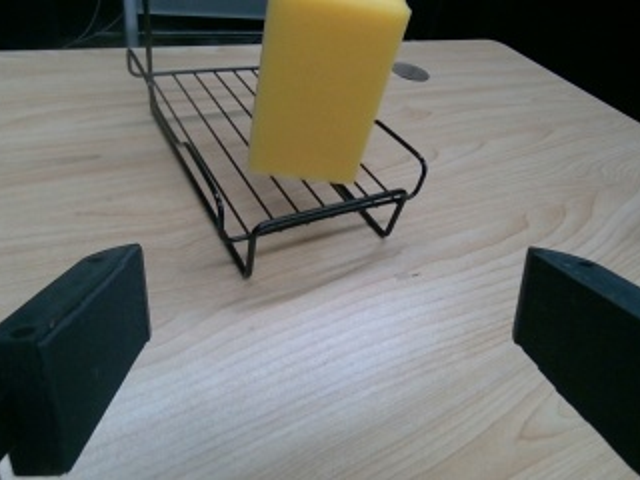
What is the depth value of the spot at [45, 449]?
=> 0.061 metres
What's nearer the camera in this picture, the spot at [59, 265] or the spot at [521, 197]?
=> The spot at [59, 265]
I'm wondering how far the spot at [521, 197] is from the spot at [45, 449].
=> 0.396 metres
